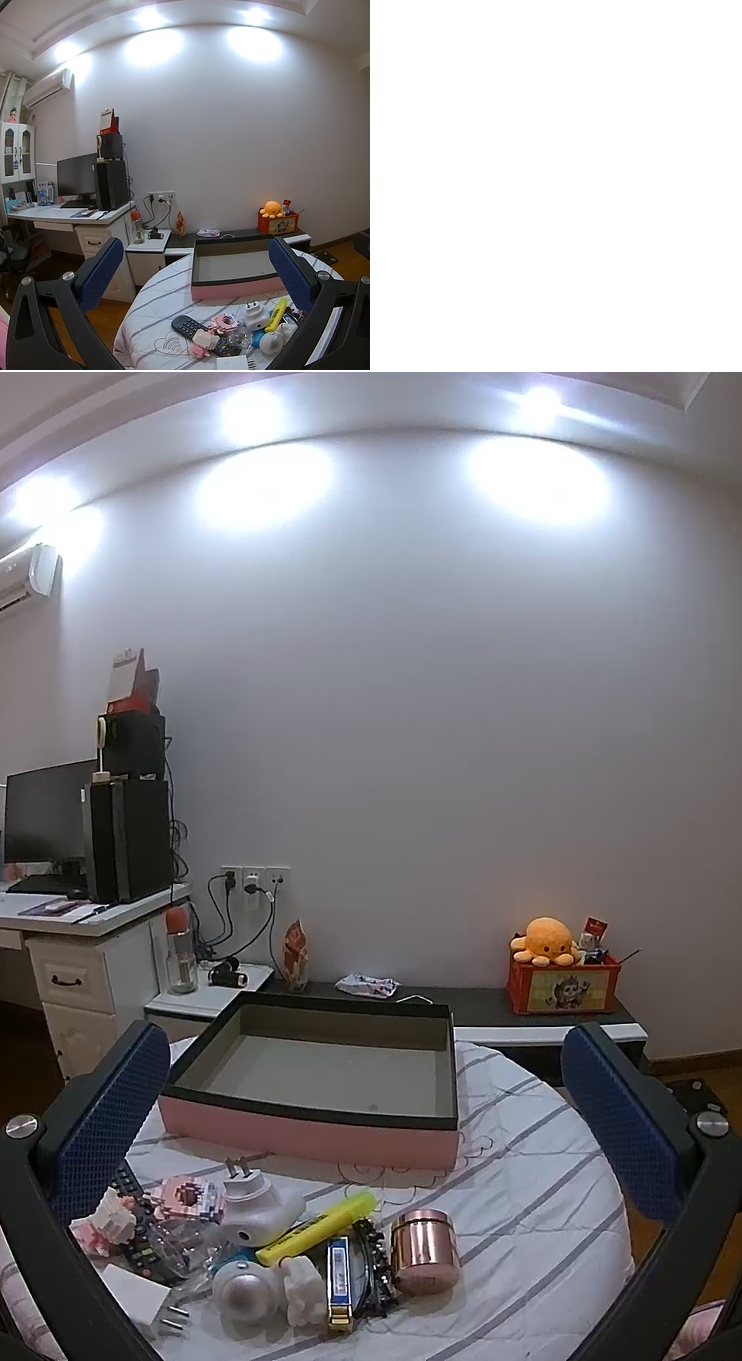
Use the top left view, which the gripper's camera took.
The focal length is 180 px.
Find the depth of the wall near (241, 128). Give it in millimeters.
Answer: 1409mm
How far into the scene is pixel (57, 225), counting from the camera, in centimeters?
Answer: 105.3cm
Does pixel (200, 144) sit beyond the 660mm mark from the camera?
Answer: yes
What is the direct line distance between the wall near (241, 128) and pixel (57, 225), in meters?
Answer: 1.709m
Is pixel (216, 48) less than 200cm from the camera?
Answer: yes
